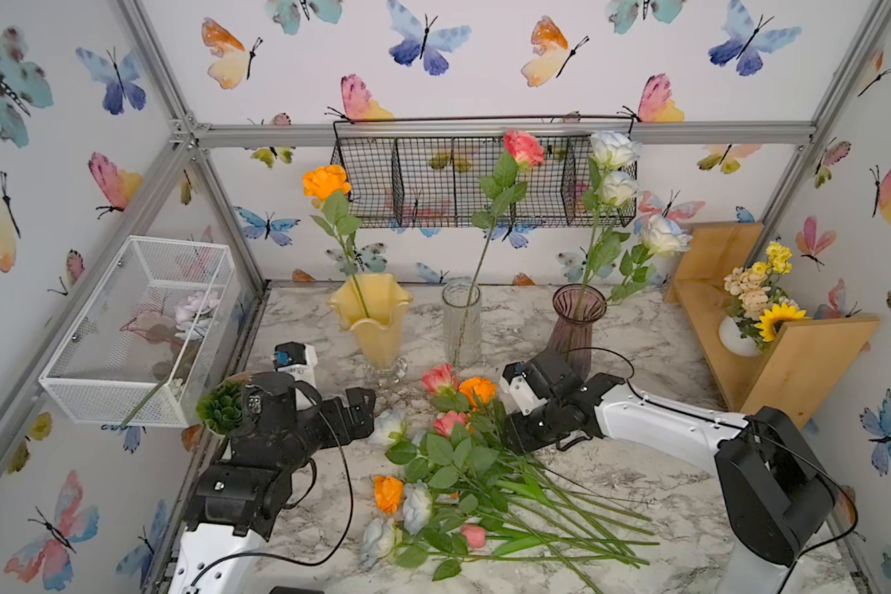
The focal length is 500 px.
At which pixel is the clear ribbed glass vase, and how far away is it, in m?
(460, 306), 0.956 m
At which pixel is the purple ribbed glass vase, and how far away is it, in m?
(576, 306), 0.950 m
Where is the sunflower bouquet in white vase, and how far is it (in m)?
(750, 295), 0.885 m
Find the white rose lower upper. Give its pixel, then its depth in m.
(417, 504), 0.835 m
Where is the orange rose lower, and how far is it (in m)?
(389, 490), 0.860 m
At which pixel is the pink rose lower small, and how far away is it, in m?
(476, 536), 0.833 m
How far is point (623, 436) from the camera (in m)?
0.633
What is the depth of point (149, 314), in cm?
76.2
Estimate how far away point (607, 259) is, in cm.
89.2
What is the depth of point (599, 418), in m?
0.646
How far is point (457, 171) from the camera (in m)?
0.996
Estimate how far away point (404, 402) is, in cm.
102.3
